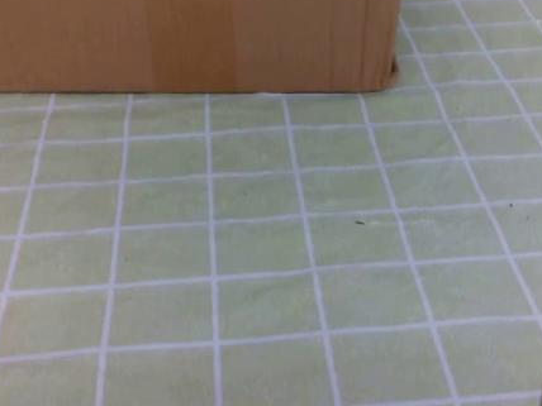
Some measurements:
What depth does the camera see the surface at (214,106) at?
483 mm.
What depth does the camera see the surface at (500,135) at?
454 mm.
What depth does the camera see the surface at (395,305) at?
351 mm.
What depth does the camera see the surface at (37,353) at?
334 mm.
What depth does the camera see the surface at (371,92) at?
493 mm.
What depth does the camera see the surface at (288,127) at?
465 mm.
